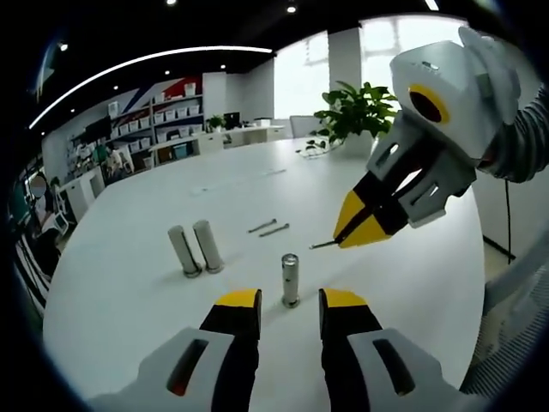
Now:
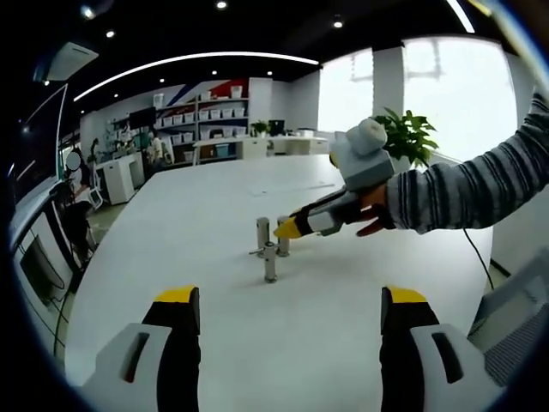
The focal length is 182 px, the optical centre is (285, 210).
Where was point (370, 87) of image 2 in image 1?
[325, 70]
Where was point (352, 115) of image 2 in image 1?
[307, 99]
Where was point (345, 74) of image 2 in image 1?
[299, 59]
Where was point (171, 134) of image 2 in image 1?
[129, 142]
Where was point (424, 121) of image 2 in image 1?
[385, 91]
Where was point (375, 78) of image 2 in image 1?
[330, 60]
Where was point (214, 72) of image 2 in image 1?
[166, 72]
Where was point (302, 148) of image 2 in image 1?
[259, 138]
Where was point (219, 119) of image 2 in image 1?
[174, 120]
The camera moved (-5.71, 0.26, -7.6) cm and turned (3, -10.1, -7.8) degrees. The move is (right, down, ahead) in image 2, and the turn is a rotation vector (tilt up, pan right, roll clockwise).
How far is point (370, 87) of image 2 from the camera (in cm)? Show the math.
In image 1: (325, 70)
Lens distortion: too large to triangulate
Depth ≈ 251.5 cm
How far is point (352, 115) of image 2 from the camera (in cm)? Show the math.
In image 1: (307, 99)
Lens distortion: too large to triangulate
Depth ≈ 313.3 cm
